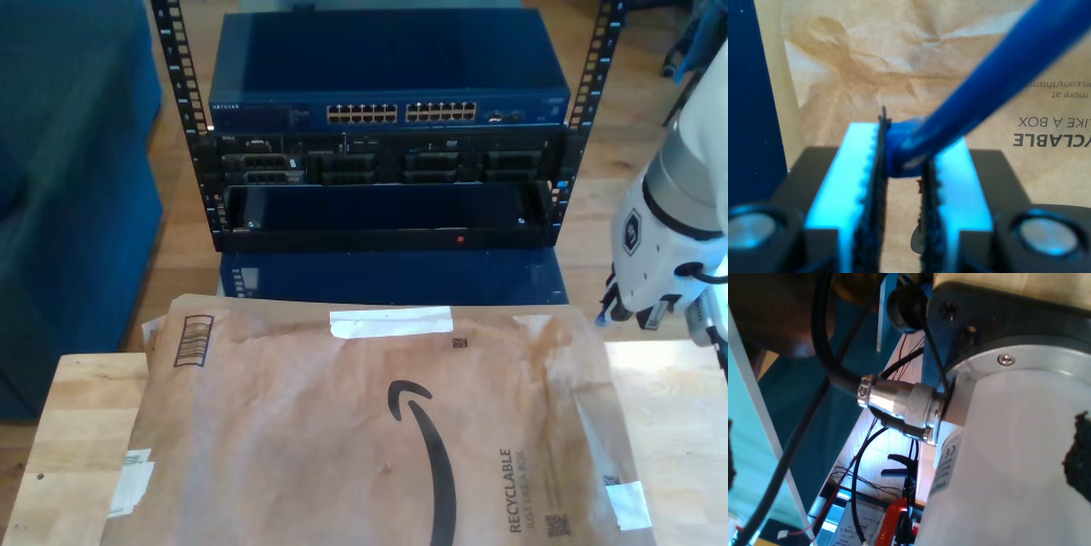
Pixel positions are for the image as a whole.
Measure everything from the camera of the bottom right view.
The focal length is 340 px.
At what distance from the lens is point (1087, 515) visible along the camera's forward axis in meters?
0.130

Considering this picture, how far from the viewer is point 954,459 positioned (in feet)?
0.526

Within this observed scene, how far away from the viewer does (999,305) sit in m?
0.168

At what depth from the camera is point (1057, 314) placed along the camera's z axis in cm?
16.2

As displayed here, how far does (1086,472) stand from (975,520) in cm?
4.3

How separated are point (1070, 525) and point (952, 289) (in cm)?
11.6

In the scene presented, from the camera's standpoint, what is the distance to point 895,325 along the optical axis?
0.639 ft

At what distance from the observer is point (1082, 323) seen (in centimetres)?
16.1

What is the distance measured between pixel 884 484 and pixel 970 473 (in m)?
2.276

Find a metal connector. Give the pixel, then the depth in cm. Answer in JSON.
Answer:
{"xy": [901, 406], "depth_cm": 19.5}

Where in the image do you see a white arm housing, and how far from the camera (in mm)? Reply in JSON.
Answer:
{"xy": [1011, 461], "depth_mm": 143}

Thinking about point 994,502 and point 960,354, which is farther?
point 960,354

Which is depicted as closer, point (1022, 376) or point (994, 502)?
point (994, 502)

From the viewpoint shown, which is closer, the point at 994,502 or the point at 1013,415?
the point at 994,502

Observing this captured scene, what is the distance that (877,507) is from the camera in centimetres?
252.0

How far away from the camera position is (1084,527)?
0.127m

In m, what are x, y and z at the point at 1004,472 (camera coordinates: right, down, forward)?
(0.039, 0.025, 0.140)

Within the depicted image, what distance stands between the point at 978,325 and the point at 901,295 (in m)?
0.045

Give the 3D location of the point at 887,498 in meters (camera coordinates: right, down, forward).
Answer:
(-0.149, 0.627, 2.508)
